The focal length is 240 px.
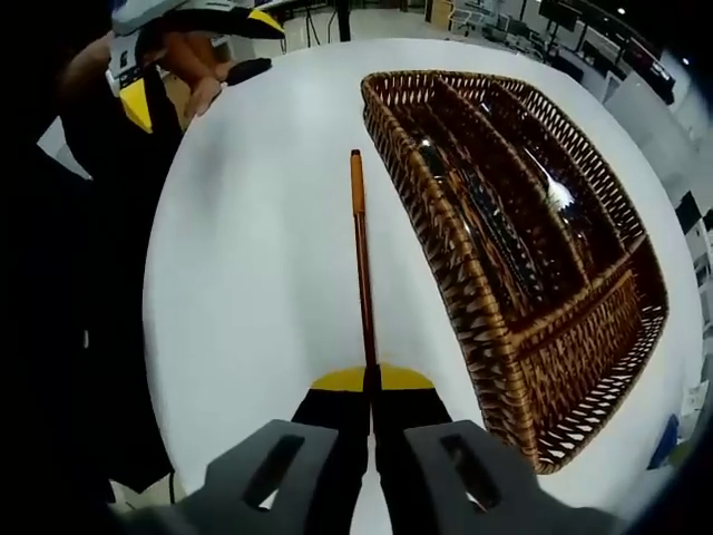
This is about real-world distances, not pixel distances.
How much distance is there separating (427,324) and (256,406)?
133 millimetres

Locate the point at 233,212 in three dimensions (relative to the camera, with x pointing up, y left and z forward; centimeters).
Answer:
(4.3, 12.4, 18.5)

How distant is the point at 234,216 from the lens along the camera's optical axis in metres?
0.18

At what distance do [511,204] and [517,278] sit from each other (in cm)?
6.0

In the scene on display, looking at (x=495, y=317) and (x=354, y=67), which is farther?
(x=354, y=67)

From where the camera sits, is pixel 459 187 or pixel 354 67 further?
pixel 354 67

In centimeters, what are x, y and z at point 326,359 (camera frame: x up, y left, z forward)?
(-6.4, 2.8, 14.1)

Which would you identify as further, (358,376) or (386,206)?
(386,206)

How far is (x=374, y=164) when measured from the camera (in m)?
0.20

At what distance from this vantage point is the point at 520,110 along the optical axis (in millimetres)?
182

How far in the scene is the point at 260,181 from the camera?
0.648 feet

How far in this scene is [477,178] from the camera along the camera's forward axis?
185mm

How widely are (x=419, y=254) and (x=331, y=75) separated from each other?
0.33m

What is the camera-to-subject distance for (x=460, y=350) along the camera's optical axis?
0.14 metres

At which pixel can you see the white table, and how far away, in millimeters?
[256,244], 172 millimeters

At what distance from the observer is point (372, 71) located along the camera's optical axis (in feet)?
0.94

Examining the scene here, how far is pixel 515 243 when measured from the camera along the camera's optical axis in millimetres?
162

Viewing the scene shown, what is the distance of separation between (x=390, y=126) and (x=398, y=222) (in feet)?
0.24

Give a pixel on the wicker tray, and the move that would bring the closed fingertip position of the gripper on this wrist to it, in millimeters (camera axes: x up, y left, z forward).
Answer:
[479,322], offset (22, -47, -16)
